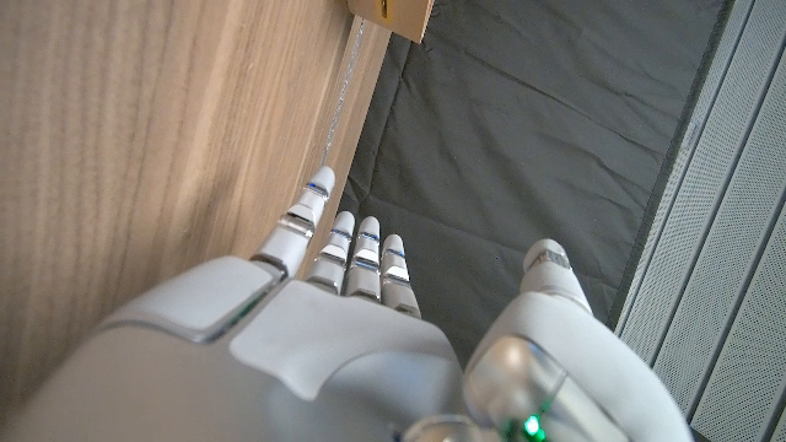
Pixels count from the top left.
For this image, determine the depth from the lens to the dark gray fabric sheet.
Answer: 27.5 inches
